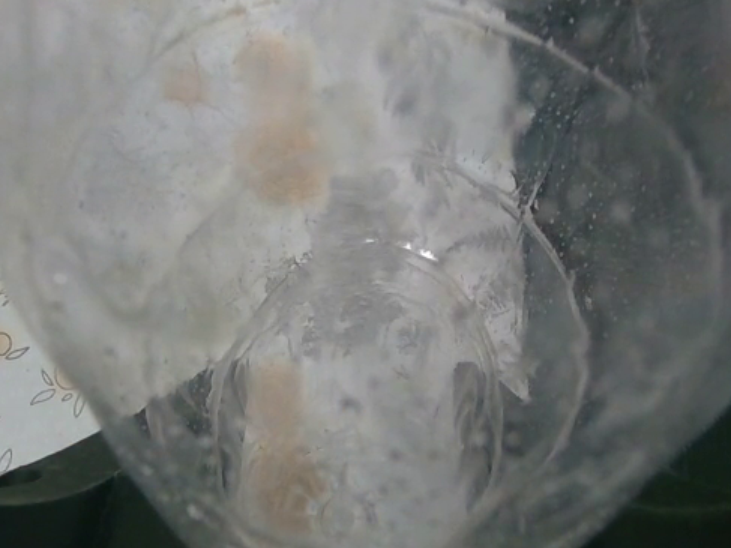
Depth of the spot at pixel (8, 194) from the viewer?

Around 24.6 centimeters.

What's the range from the camera to the spot at pixel (243, 117)?

Estimated at 26.1 centimeters.

60 centimeters: is the bottle at (367, 313) farther than that from the camera? Return a boolean.

false

Find the depth of the spot at pixel (496, 296).

Around 26.1 centimeters.

Now find how far the bottle at (367, 313) is from the spot at pixel (658, 237).

Straight line: 14.6 centimeters.

Tell me the distance between the camera and the spot at pixel (36, 287).

It's about 24.7 centimeters away.

